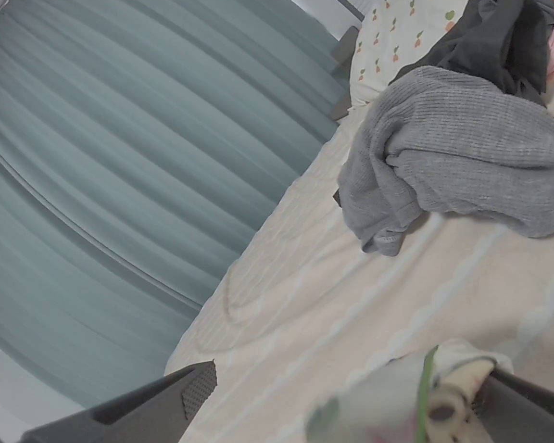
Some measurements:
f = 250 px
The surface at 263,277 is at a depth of 61.7 cm.
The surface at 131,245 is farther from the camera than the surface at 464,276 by 117.7 cm.
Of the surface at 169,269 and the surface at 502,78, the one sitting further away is the surface at 169,269.
